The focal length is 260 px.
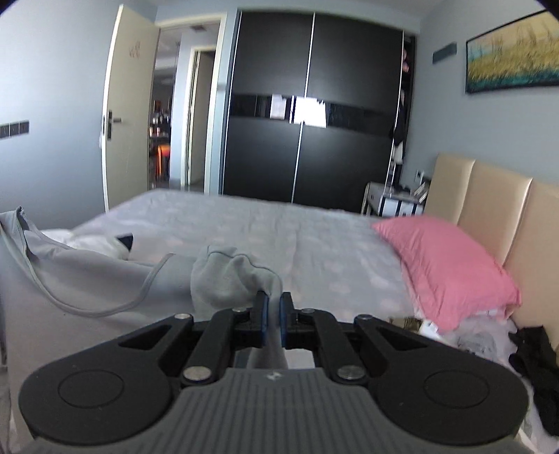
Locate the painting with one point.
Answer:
[514,56]

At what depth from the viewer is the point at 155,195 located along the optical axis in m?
1.604

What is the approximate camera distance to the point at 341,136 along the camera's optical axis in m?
2.359

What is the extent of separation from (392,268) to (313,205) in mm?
1668

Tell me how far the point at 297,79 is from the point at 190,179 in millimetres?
2503

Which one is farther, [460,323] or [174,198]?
[174,198]

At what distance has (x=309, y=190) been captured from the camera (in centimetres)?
258.3

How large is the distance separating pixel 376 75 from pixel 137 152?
2544 mm

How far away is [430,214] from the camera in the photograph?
1.542 meters

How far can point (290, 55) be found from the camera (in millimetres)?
2120

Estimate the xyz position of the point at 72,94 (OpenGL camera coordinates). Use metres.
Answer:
(-1.527, 1.052, -1.313)

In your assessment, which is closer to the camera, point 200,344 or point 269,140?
point 200,344

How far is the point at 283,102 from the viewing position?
2.326 meters

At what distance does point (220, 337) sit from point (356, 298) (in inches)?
31.70

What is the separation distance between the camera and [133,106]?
6.830 ft

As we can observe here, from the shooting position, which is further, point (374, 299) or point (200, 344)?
point (374, 299)

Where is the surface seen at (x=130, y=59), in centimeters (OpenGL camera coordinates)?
(-134.6, 163.4, -176.7)

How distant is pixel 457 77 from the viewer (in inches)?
49.30
